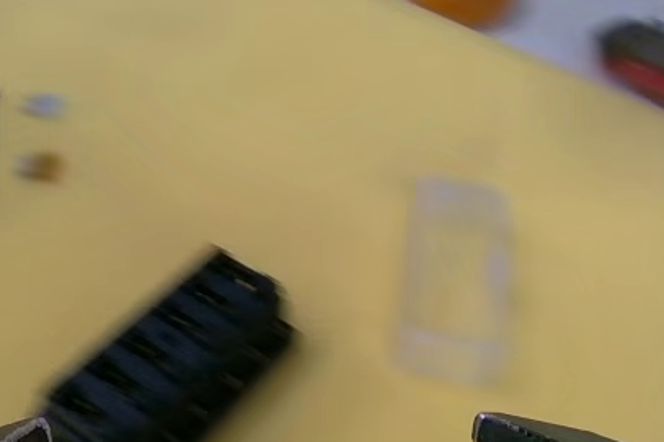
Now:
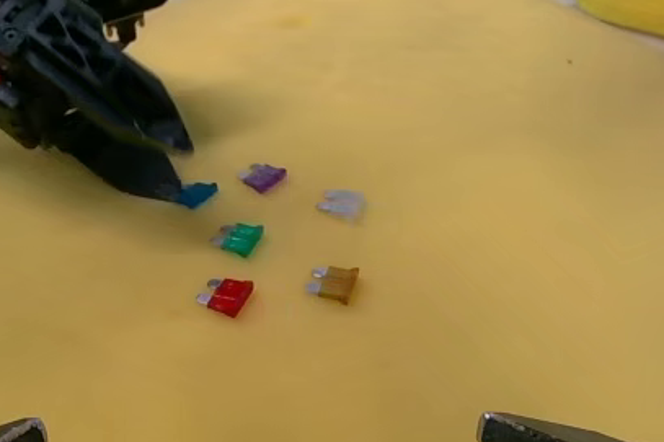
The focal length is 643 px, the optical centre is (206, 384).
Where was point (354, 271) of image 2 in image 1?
[54, 153]
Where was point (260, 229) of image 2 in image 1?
out of view
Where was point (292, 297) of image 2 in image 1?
[6, 182]
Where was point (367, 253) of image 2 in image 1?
[68, 140]
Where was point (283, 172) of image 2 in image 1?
out of view
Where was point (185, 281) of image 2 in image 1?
out of view
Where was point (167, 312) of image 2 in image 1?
out of view
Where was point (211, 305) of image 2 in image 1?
out of view
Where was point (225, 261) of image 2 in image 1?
out of view
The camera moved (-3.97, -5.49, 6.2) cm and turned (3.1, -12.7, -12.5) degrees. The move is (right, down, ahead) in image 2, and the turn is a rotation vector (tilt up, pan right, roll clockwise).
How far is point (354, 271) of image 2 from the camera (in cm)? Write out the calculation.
Same point in image 1: (54, 153)
Lens distortion: small
With the camera's turn undone = (54, 153) rotated by (-3.1, 12.7, 12.5) degrees = (247, 184)
Parallax in x = 247 − 354 = -107 px
Pixels from centre = 247 − 206 = 41 px
Depth = (focal length × move right − pixels from centre × move ahead) ÷ parallax = (643 × (-3.97) − 41 × 6.2) ÷ (-107) = (-2552.71 − 254.2) ÷ (-107) = -2806.91 ÷ (-107) = 26.2 cm
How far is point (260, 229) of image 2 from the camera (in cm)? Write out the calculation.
Same point in image 1: out of view, so can't triangulate
Estimated depth ≈ 27.6 cm
